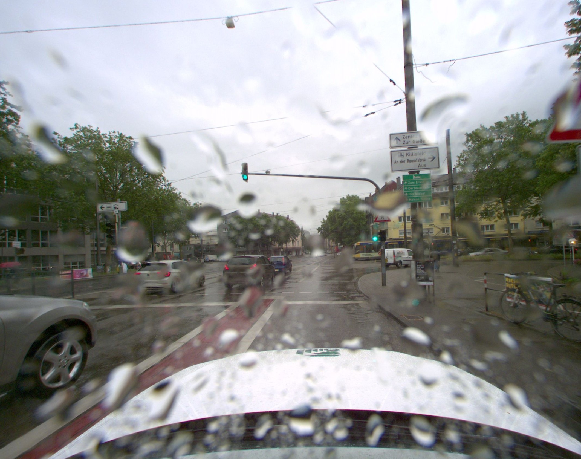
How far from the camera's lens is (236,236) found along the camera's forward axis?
252ft

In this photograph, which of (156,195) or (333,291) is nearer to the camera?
(333,291)

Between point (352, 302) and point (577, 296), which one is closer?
point (577, 296)

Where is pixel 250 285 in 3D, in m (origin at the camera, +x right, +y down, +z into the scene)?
(-1.67, 2.43, 11.71)

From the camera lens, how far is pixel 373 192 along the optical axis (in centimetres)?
1001

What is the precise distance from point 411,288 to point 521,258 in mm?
27210

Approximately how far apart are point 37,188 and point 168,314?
126 ft

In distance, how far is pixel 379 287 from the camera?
11.8 metres

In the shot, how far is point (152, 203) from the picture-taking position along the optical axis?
43.1 m

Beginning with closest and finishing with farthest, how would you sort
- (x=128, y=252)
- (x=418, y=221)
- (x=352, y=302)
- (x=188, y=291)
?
(x=352, y=302) < (x=418, y=221) < (x=188, y=291) < (x=128, y=252)

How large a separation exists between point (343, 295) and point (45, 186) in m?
40.9

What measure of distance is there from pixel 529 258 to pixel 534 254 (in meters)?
4.78

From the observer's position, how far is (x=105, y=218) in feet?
130

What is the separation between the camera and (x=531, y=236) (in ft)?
121

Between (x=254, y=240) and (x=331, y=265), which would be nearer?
(x=331, y=265)

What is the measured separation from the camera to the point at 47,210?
131ft

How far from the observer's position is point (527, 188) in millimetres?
28701

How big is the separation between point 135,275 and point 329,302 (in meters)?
8.29

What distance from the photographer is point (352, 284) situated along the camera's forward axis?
12.9 meters

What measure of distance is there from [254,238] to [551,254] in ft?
219

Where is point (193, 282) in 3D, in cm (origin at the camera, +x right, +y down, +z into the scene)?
(-481, 265, 1372)

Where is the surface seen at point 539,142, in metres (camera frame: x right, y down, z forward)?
(1.82, -0.63, 1.82)

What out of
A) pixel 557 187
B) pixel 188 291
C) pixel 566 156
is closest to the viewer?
pixel 566 156
